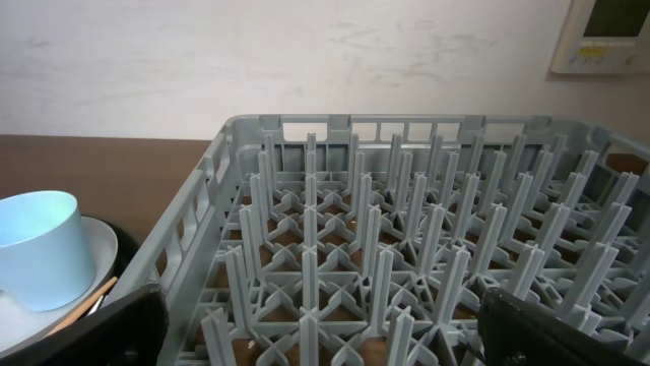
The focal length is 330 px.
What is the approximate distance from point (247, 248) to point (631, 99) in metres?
0.693

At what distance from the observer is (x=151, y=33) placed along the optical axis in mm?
551

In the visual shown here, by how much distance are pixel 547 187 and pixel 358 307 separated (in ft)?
1.135

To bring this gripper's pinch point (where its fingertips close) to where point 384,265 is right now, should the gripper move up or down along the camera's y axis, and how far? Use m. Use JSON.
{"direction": "down", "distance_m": 0.026}

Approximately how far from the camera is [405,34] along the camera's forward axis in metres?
0.532

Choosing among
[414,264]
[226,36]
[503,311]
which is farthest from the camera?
[226,36]

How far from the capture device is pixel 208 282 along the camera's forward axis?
0.987 feet

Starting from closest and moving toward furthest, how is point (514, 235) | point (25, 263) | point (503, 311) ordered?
point (503, 311) → point (25, 263) → point (514, 235)

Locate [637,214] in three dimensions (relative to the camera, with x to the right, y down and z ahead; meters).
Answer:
(0.361, 0.037, 0.374)

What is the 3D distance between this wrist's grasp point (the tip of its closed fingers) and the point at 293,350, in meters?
0.176

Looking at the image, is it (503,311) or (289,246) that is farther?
(289,246)

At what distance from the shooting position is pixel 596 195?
44.6 cm

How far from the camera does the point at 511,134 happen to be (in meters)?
0.515

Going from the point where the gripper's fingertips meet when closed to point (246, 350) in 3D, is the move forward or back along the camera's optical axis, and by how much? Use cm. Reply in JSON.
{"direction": "forward", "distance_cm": 15.1}

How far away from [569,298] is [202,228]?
0.321 meters

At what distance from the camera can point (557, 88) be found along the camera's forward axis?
56.3 cm

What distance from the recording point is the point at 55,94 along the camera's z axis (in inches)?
24.11

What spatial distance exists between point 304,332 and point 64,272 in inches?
8.01

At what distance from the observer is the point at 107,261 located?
12.80 inches

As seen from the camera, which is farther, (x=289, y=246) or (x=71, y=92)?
(x=71, y=92)

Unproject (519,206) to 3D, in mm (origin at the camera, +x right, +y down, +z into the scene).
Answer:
(213, 27, 353)

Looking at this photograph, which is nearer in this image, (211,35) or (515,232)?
(515,232)

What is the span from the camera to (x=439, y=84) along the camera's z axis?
569 mm

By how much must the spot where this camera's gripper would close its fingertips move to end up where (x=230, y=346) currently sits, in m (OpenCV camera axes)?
(-0.059, 0.070, 0.115)

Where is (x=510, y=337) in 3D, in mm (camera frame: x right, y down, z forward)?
(46, 38, 80)

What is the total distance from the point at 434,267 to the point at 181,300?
9.01 inches
